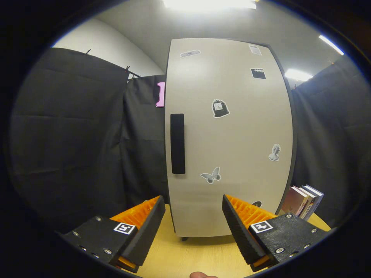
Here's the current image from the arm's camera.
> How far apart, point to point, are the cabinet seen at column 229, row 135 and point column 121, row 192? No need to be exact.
1038 mm.
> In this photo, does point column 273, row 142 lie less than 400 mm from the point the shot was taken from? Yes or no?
Yes.
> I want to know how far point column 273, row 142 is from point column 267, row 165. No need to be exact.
51 mm.
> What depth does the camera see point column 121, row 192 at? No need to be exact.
871 mm.
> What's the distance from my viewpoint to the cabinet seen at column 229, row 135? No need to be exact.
203 mm.
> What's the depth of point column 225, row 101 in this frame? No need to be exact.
204 mm.
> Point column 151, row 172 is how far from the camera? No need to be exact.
896 mm.
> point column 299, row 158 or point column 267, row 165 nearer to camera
Point column 267, row 165.
